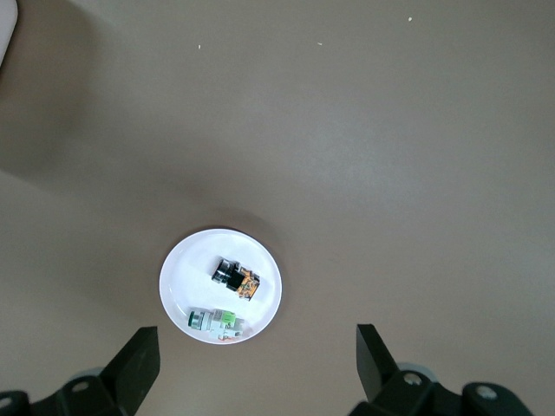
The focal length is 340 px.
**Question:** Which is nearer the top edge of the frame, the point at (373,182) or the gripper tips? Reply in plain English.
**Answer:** The point at (373,182) is nearer the top of the frame than the gripper tips.

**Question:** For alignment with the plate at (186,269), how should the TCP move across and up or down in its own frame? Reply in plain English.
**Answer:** You'd move 12.6 centimetres left and 7.0 centimetres down.

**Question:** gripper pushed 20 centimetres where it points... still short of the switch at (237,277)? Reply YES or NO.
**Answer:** YES

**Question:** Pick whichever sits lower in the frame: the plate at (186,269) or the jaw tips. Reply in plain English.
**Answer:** In the frame, the jaw tips appear lower than the plate at (186,269).

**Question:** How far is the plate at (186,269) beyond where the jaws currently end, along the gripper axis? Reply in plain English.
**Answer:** 33.7 centimetres ahead.

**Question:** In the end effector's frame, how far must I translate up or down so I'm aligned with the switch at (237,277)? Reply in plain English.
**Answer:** The gripper should go 7.6 centimetres down.

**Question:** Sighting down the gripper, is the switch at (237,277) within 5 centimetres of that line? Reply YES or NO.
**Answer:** NO

